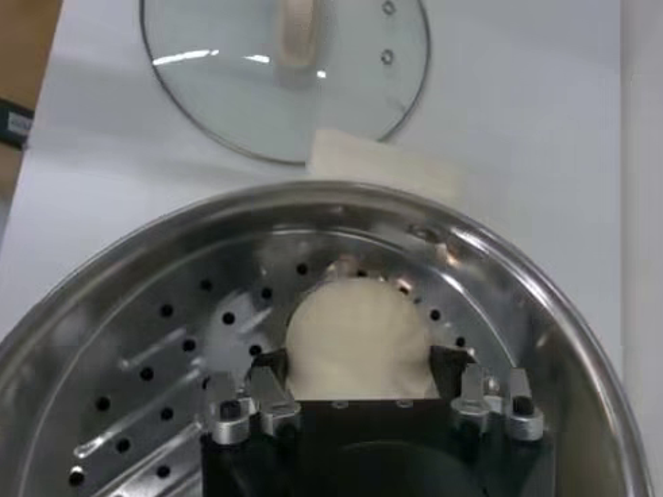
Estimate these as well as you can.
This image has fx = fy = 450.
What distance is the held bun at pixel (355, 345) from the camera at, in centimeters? 22.9 centimeters
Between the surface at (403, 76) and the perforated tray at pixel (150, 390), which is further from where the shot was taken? The surface at (403, 76)
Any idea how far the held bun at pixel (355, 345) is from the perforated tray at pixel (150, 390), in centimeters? 11.0 centimeters
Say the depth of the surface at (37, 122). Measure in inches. 15.5 inches
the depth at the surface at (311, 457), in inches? 5.3 inches
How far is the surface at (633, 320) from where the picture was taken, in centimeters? 46.2 centimeters
